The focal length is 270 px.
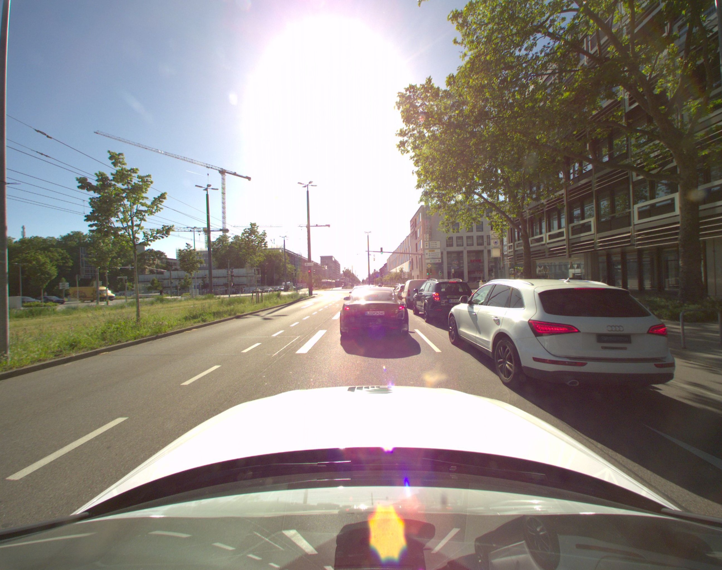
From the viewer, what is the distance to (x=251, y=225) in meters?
19.7

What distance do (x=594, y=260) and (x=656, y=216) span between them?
6469mm

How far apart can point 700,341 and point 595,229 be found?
49.7ft

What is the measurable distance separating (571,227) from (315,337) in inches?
871

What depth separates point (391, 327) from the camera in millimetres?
7208

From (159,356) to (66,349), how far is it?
231 cm

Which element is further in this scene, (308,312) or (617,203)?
(617,203)

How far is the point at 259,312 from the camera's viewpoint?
15.1m

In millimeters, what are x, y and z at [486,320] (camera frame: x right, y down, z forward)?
(2144, 654, 4817)

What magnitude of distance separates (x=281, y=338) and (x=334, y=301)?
51.3ft

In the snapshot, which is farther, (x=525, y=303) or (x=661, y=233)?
(x=661, y=233)

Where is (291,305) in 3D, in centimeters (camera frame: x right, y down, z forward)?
(-540, 159, 1944)

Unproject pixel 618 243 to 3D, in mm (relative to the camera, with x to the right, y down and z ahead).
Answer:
(15932, -2463, 17072)

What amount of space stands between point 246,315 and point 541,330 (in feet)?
42.3

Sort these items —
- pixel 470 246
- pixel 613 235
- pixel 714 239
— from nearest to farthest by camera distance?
pixel 714 239
pixel 613 235
pixel 470 246

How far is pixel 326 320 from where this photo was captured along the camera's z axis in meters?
11.4

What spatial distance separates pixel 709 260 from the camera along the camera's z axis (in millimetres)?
13560

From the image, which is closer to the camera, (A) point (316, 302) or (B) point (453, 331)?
(B) point (453, 331)

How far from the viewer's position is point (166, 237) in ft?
33.5

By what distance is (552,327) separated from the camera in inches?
138

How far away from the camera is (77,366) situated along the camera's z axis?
5170 millimetres

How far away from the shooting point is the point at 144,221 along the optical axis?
32.1 ft

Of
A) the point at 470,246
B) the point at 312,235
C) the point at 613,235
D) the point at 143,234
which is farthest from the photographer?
the point at 470,246
